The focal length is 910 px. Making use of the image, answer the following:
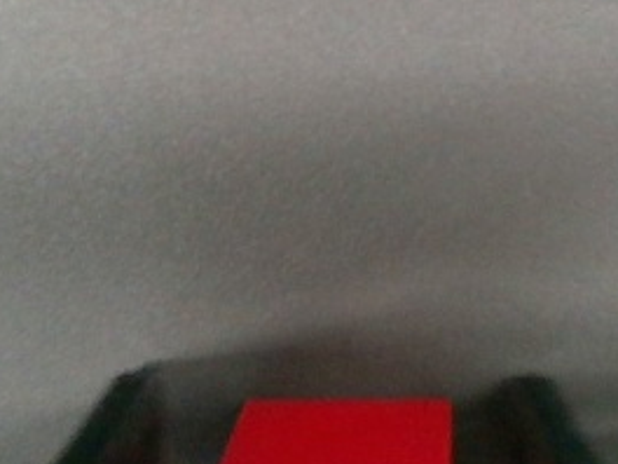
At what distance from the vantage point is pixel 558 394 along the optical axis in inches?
5.90

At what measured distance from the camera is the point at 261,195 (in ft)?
0.468

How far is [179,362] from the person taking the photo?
0.155 meters

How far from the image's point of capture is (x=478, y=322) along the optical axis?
5.73 inches

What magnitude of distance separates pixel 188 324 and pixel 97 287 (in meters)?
0.016

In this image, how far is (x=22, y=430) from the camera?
16.2cm

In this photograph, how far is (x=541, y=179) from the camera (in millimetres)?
136

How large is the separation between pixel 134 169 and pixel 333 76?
35 mm

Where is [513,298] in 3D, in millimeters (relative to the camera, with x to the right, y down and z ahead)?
(32, 10, 143)

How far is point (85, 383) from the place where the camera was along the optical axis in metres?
0.158

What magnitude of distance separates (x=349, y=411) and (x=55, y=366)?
0.163 ft

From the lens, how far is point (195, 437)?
6.29 inches

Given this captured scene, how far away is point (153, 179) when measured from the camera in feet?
0.473

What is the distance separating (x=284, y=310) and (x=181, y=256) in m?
0.019

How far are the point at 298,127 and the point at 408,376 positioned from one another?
0.148 feet

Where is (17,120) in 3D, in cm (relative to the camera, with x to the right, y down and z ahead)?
(-4.5, -1.8, 14.4)

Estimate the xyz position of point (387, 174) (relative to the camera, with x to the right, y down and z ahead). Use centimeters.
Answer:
(1.2, -0.9, 13.9)

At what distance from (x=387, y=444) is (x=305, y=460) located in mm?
13

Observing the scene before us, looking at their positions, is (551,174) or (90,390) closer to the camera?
(551,174)
